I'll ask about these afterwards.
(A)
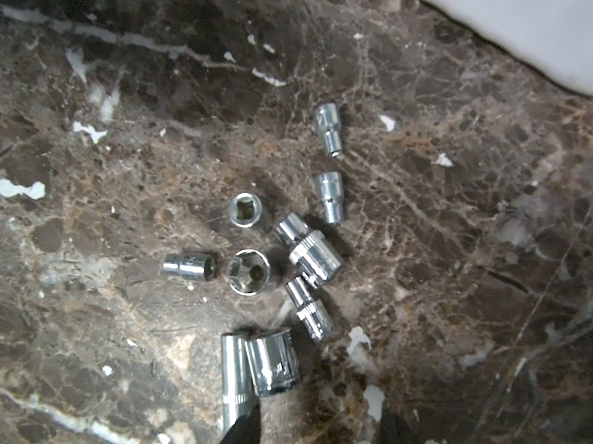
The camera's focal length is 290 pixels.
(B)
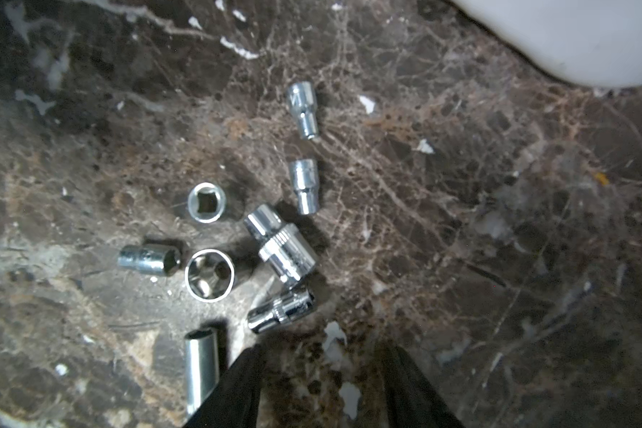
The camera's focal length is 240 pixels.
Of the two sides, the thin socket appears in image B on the left.
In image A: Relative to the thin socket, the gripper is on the right.
